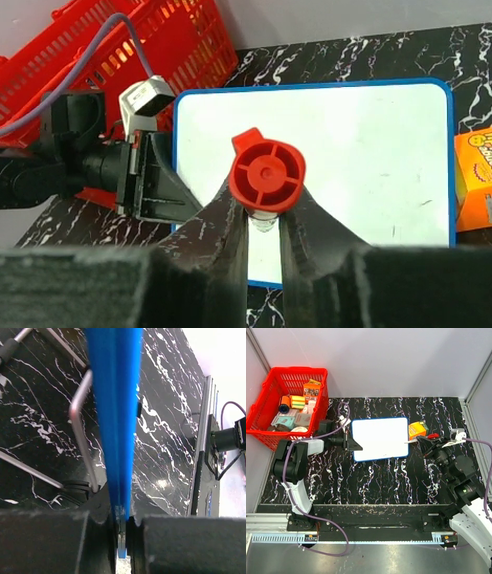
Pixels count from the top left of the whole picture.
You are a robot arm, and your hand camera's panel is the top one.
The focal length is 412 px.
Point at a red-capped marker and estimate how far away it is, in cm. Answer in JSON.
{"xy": [266, 173], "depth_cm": 10.3}
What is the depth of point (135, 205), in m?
0.453
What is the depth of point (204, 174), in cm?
45.9
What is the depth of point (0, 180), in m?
0.412
